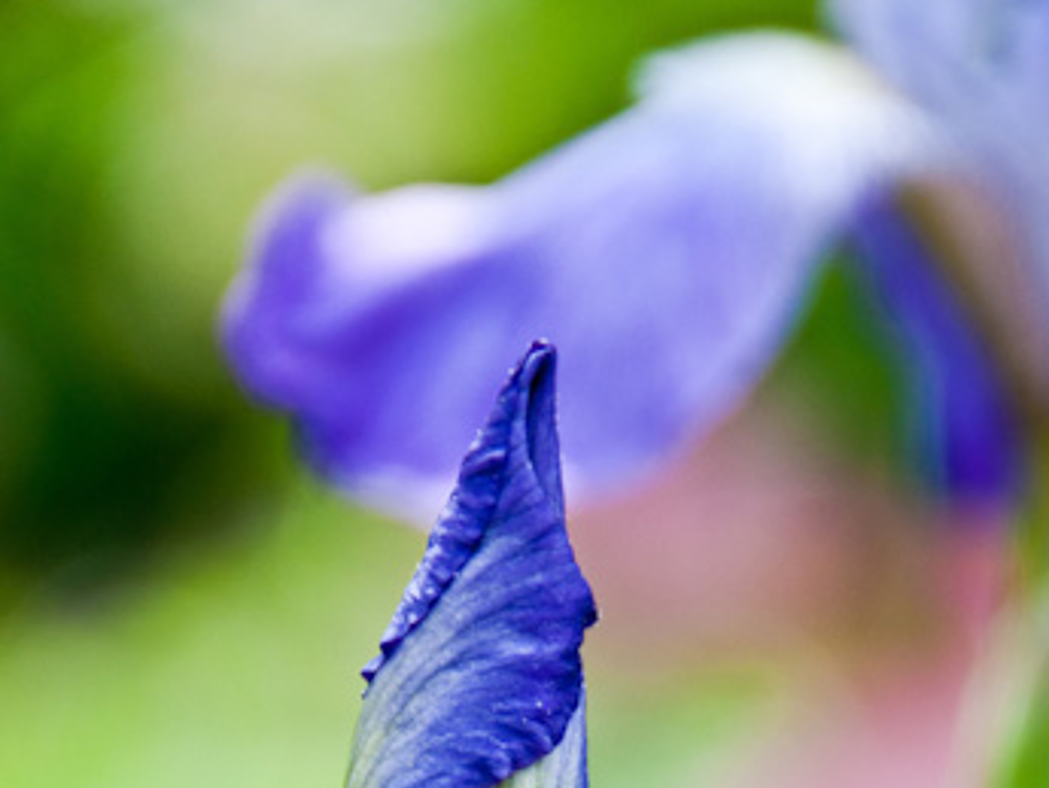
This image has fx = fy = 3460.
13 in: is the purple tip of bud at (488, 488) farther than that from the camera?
No.
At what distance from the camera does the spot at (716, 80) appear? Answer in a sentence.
The estimated depth of the spot at (716, 80) from the camera is 13.6 in.
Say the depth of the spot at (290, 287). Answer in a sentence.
Looking through the camera, the spot at (290, 287) is about 12.7 in away.
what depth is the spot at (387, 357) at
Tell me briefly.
The spot at (387, 357) is at a depth of 12.7 in.
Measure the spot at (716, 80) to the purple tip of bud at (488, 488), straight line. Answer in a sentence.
Going straight from the spot at (716, 80) to the purple tip of bud at (488, 488) covers 6.1 in.
